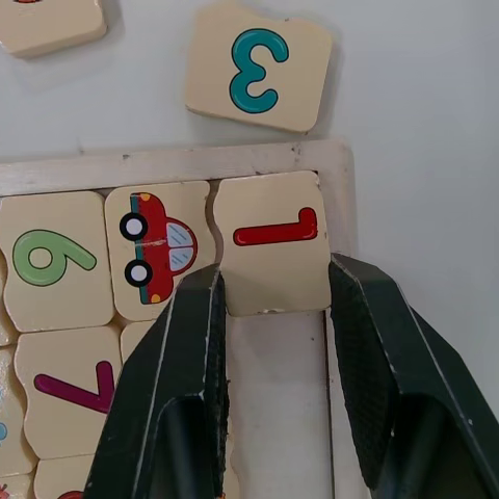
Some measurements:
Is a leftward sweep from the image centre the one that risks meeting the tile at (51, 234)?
yes

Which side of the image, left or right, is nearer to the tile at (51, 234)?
left

